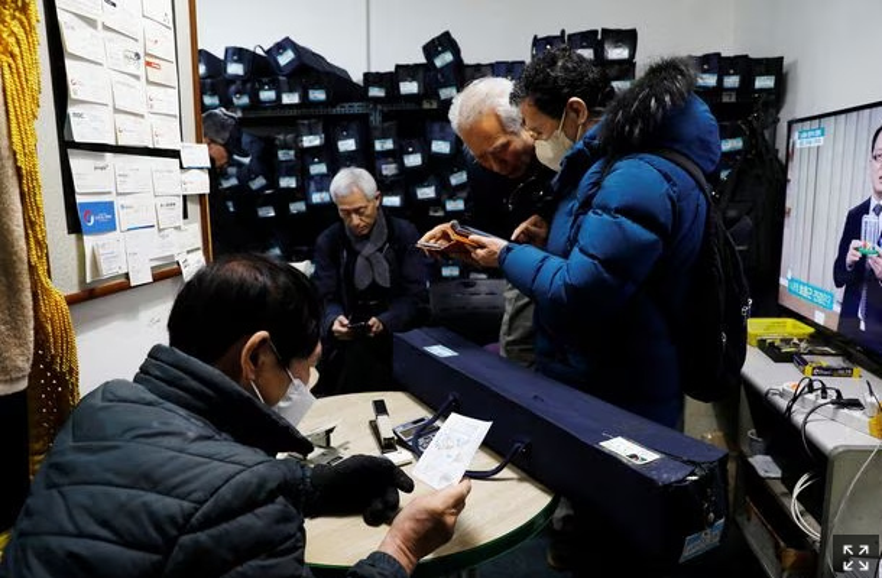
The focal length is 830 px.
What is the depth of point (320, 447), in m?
1.772
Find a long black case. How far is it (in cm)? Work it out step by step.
Location: (573, 441)
Endpoints: (396, 340), (723, 525)
Size in pixels = sqrt((723 - 396)^2 + (525 - 340)^2) = 376 px
Real size ≈ 68.3 cm
Distance from the camera = focal length * real size / size in pixels = 830 * 68.3 / 376 = 150.8 cm
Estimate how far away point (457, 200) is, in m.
4.115
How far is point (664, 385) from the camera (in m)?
1.742
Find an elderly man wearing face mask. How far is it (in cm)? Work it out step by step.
Location: (612, 227)
Endpoints: (600, 68), (615, 403)
Size in pixels = sqrt((615 - 600)^2 + (403 - 68)^2) = 335 px
Real size ≈ 69.1 cm
Distance from the camera = focal length * real size / size in pixels = 830 * 69.1 / 335 = 171.2 cm
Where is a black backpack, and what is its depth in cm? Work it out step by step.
Location: (713, 305)
Endpoints: (687, 158), (716, 400)
Size in pixels = sqrt((716 - 687)^2 + (400 - 158)^2) = 244 px
Real size ≈ 51.2 cm
Distance from the camera = focal length * real size / size in pixels = 830 * 51.2 / 244 = 174.2 cm
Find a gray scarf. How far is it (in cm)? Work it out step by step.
Location: (370, 255)
Endpoints: (366, 288), (378, 211)
Size in pixels = sqrt((378 - 366)^2 + (288 - 211)^2) = 78 px
Real size ≈ 31.2 cm
Distance from the camera = focal length * real size / size in pixels = 830 * 31.2 / 78 = 332.0 cm
